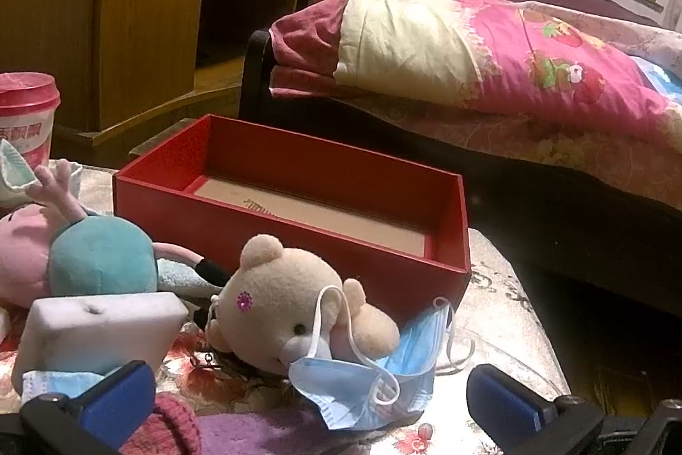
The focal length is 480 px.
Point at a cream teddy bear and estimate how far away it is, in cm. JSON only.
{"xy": [287, 304], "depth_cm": 25.0}
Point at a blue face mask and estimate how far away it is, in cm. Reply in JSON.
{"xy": [364, 381], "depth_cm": 23.5}
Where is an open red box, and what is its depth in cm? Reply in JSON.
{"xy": [307, 202], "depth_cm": 50.9}
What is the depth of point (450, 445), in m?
0.28
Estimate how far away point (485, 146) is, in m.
0.58
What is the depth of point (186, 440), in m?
0.21
